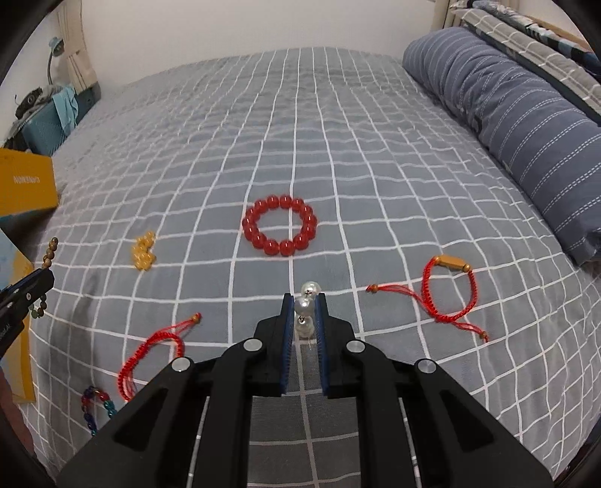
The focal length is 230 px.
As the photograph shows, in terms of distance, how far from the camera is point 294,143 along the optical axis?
33.0 centimetres

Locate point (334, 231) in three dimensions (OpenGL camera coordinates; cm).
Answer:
(2.6, 1.2, -21.8)

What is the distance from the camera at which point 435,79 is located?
0.466 m

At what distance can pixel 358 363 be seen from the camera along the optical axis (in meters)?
0.066

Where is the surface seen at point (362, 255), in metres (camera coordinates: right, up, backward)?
(0.049, -0.010, -0.199)

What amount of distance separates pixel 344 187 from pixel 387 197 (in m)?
0.051

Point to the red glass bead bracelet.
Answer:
(280,230)

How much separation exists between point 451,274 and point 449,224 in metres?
0.068

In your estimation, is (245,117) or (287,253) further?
(245,117)

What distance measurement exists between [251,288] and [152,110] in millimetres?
710

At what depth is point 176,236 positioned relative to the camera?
0.696ft

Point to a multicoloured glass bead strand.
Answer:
(96,407)

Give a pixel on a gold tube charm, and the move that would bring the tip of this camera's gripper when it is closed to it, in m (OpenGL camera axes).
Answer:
(451, 262), offset (0.133, 0.020, -0.055)

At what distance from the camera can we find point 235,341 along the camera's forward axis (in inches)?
6.02

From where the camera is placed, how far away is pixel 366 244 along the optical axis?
8.14 inches

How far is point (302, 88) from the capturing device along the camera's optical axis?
1.702 feet

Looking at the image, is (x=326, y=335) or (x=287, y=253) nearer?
(x=326, y=335)

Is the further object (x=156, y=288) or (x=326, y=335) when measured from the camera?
(x=156, y=288)

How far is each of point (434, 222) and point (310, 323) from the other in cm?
18.5

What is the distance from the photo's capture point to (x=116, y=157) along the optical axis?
34.7cm
